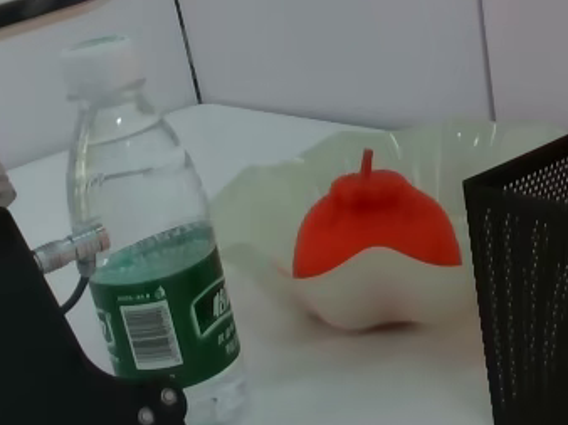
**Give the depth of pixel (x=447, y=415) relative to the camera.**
43.3 centimetres

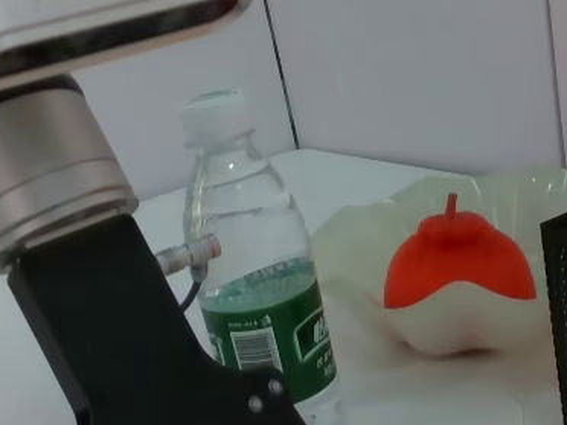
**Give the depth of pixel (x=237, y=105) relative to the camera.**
41.8 centimetres

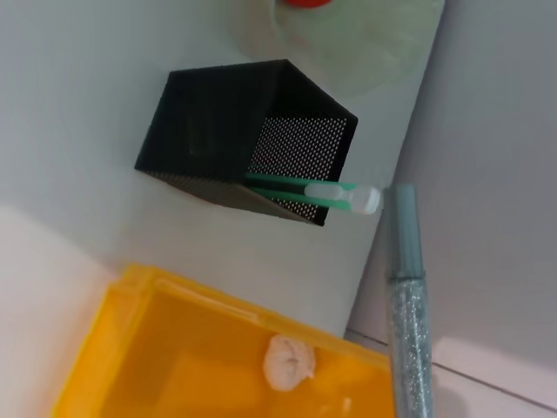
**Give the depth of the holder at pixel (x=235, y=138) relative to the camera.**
27.8 centimetres

